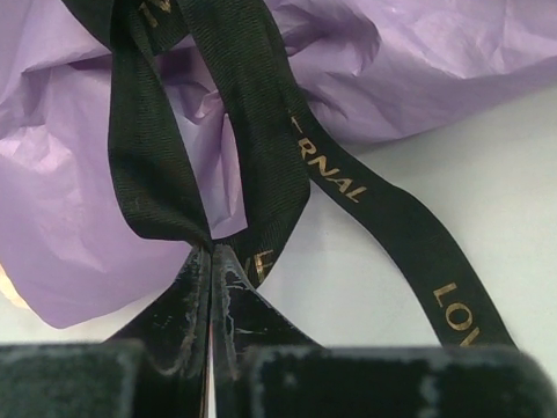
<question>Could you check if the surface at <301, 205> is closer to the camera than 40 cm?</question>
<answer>Yes</answer>
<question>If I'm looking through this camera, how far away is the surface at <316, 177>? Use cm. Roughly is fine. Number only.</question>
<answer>18</answer>
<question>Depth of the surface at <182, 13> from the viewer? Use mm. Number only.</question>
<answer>142</answer>
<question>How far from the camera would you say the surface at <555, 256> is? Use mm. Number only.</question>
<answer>173</answer>
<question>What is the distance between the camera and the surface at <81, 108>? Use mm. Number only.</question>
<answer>172</answer>
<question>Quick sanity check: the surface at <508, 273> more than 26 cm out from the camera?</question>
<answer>No</answer>
